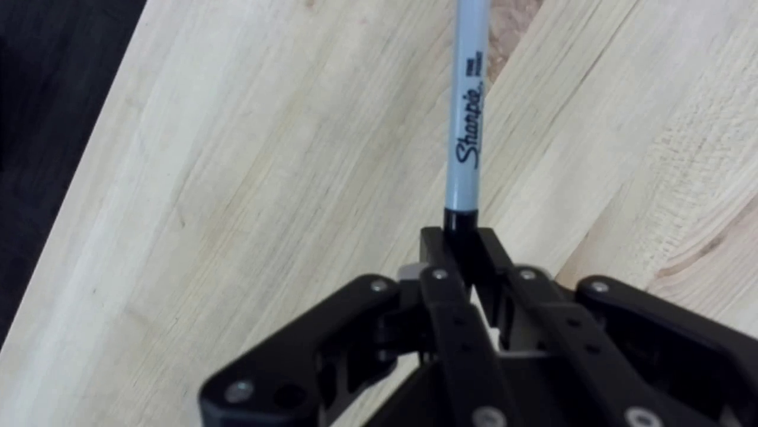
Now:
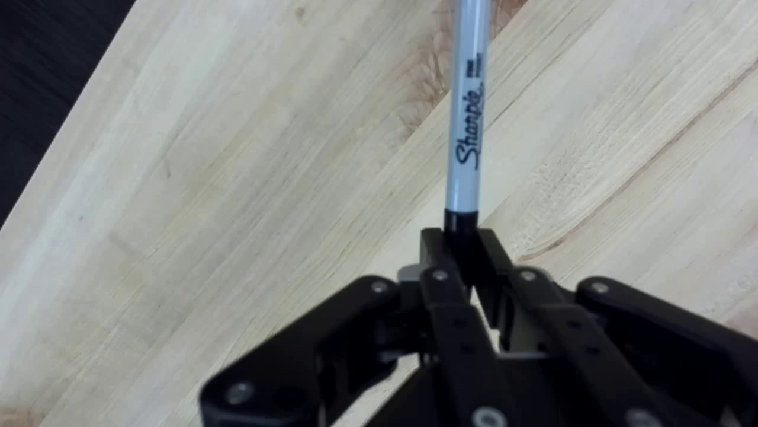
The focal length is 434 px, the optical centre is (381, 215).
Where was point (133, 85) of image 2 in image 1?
[138, 125]
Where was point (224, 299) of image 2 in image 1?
hidden
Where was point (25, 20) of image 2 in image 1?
hidden
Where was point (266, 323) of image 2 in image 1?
hidden
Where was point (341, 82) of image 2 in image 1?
[370, 73]
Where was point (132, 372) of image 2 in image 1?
out of view
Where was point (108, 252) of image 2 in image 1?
[125, 330]
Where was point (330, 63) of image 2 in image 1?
[352, 53]
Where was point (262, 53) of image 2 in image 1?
[273, 57]
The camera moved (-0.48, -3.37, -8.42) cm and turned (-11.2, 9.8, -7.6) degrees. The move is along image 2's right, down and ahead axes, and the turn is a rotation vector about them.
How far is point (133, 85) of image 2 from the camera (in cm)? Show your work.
Same point in image 1: (138, 125)
Lens distortion: small
With the camera's turn undone = (138, 125) rotated by (11.2, -9.8, 7.6) degrees = (28, -31)
Shift in y = -31 - 85 = -116 px
Pixels from centre = -31 - 215 = -246 px
Depth = (focal length * move down - pixels from centre * move ahead) / shift = (434 * (-3.37) - (-246) * (-8.42)) / (-116) = (-1462.58 - 2071.32) / (-116) = -3533.9 / (-116) = 30.5 cm
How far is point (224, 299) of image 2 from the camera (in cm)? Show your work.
Same point in image 1: hidden, so can't triangulate
Depth ~ 35.8 cm
